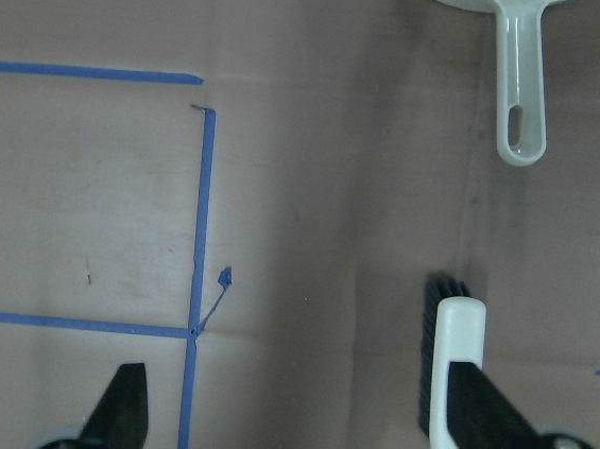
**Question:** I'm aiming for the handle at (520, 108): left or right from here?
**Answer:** right

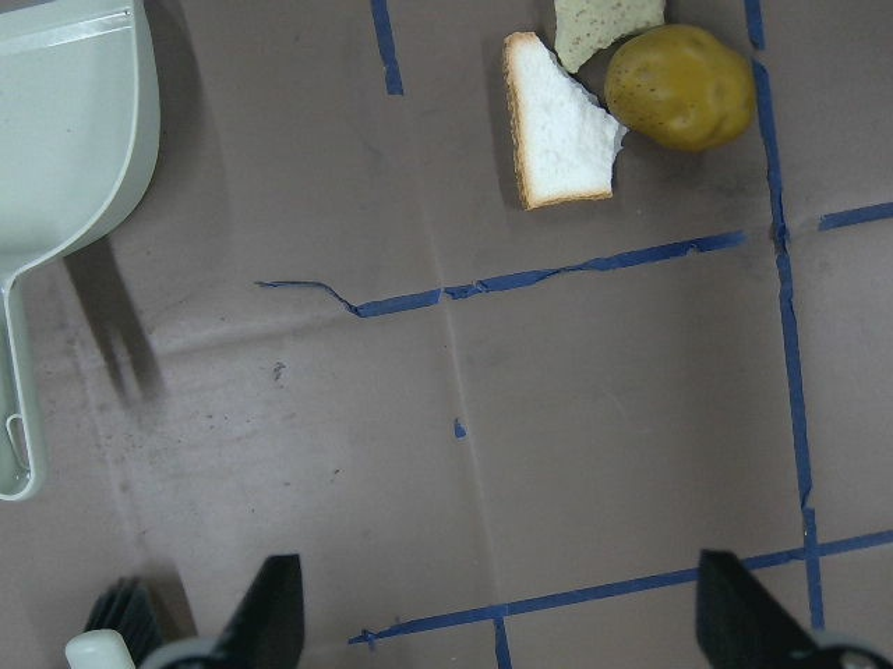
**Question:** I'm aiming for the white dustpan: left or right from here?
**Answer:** left

